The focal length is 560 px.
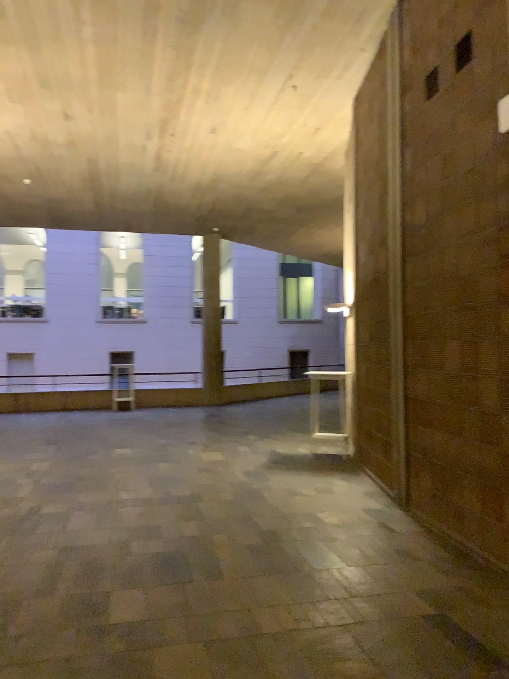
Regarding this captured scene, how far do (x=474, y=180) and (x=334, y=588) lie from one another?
2958 millimetres

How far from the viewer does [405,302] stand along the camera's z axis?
4.86 metres

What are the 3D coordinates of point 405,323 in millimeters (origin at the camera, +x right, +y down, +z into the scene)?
(1314, -73, 4871)

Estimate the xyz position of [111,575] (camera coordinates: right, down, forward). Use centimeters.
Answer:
(-92, 158, 366)

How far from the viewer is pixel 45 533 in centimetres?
449

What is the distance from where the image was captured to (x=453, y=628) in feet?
9.76

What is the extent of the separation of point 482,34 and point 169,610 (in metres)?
4.26

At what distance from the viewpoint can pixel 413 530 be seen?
453 cm

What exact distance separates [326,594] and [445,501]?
55.9 inches

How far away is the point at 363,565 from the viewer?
151 inches

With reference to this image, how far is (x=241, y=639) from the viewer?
113 inches

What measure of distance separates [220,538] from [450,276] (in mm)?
2684

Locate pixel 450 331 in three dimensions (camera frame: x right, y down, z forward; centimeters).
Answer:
(150, 0, 430)

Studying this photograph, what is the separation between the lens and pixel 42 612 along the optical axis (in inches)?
125

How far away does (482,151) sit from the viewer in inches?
158

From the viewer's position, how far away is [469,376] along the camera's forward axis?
13.5ft
